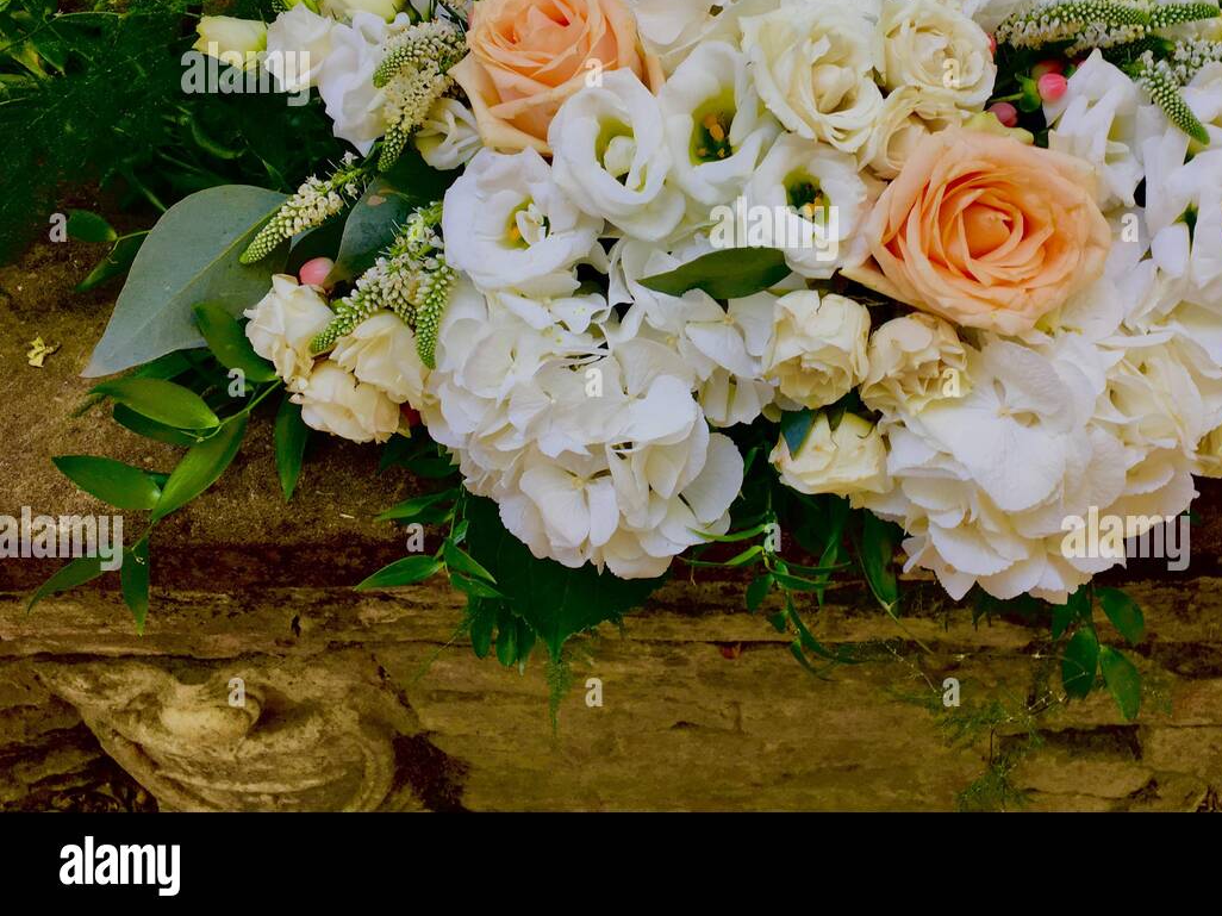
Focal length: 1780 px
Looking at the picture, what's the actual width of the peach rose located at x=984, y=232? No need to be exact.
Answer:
9 cm
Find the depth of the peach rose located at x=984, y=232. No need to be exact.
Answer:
64 cm
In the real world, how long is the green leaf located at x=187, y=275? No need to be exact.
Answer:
10 cm
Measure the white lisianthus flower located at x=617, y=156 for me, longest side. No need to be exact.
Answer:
6 cm
